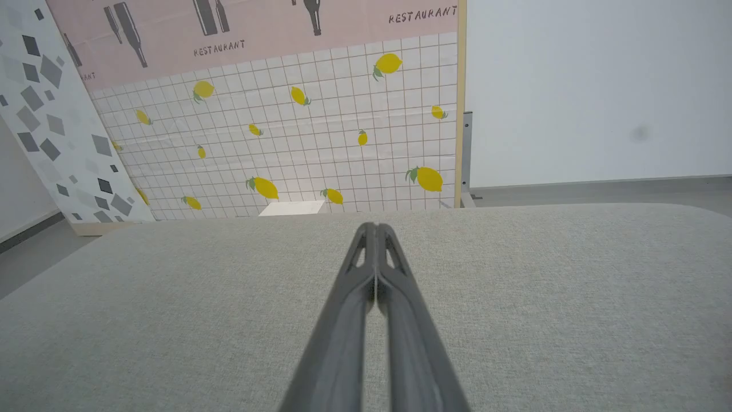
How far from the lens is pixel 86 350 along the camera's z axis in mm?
262

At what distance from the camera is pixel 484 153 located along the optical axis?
0.950 metres

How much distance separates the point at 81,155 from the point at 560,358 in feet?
4.955

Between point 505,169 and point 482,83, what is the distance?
30.2 cm

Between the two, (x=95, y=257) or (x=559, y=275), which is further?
(x=95, y=257)

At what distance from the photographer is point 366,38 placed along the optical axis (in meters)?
0.707

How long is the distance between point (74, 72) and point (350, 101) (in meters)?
0.929

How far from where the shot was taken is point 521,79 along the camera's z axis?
828 mm

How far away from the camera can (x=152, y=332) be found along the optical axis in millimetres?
273

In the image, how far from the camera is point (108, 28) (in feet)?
2.594

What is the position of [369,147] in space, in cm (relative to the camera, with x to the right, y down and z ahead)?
(1.7, -16.9, 84.0)

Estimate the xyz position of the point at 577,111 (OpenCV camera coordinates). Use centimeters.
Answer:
(65.3, -28.6, 84.2)

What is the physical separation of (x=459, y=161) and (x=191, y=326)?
73.9 cm

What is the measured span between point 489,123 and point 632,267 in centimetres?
72.1

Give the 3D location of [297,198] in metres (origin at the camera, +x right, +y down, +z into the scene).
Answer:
(-0.230, -0.020, 0.974)

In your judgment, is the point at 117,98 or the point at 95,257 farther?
the point at 117,98

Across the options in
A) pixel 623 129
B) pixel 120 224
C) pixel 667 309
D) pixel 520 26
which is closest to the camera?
pixel 667 309

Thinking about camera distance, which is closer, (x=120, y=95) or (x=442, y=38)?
(x=442, y=38)

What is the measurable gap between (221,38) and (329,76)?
31.5 cm

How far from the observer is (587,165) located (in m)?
0.911

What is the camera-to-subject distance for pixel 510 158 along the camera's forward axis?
0.944m

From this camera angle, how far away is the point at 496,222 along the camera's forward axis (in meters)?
0.370

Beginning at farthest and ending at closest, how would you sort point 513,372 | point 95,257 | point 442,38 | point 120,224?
point 120,224 → point 442,38 → point 95,257 → point 513,372
